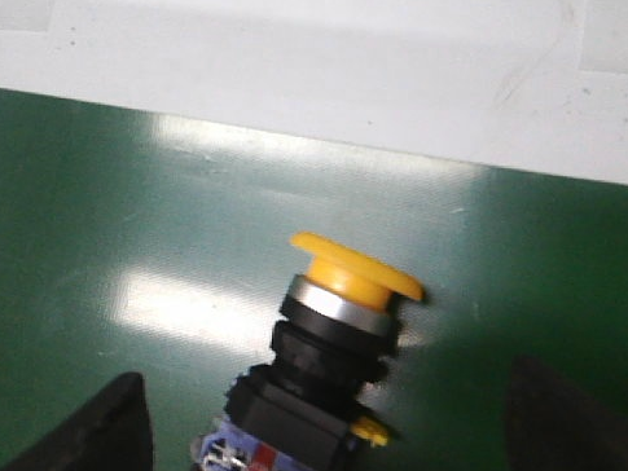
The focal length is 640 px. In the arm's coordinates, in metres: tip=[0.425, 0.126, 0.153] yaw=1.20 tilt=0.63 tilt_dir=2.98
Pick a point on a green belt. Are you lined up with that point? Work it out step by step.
Green belt: pixel (67, 230)
Where the gripper would land if it went straight down: (372, 411)
Offset right in the picture ≈ -0.097 m
Offset up in the picture ≈ 0.059 m
Picture right, in the arm's axes = (cos(yaw), sin(yaw)) = (cos(1.20), sin(1.20)) = (0.362, 0.932)
Picture up, in the arm's axes = (-sin(yaw), cos(yaw)) = (-0.932, 0.362)
Move = offset right * picture right + offset up * picture up = -0.097 * (0.362, 0.932) + 0.059 * (-0.932, 0.362) = (-0.090, -0.069) m
Goal = tip + move = (0.425, 0.126) + (-0.090, -0.069) = (0.335, 0.057) m
Distance to move = sqrt((-0.090)^2 + (-0.069)^2) = 0.113 m
Lined up (within 0.02 m)? 0.113 >= 0.02, so no
